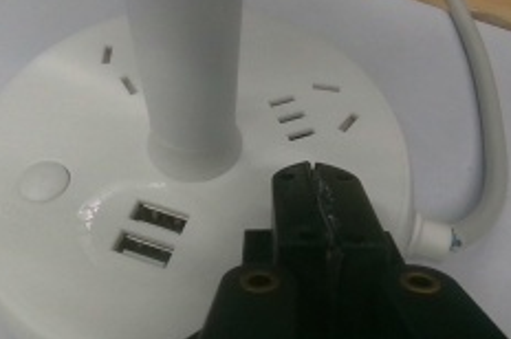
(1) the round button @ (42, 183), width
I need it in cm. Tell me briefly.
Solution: Around 1.2 cm across.
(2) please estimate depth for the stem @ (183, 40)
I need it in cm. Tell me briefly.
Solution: Approximately 8.6 cm.
